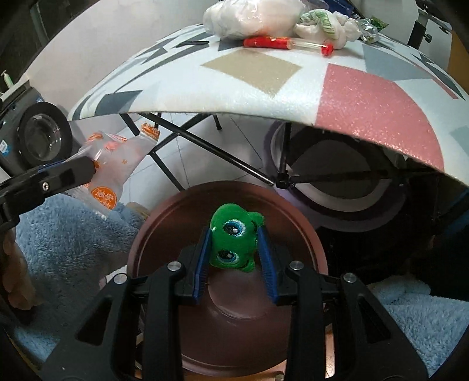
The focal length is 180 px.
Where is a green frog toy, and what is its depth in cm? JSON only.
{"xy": [233, 225], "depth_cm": 12.1}
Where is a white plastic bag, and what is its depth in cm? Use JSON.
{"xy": [116, 156], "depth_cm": 10.4}
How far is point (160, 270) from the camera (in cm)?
7.3
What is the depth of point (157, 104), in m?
0.121
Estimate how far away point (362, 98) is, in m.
0.072
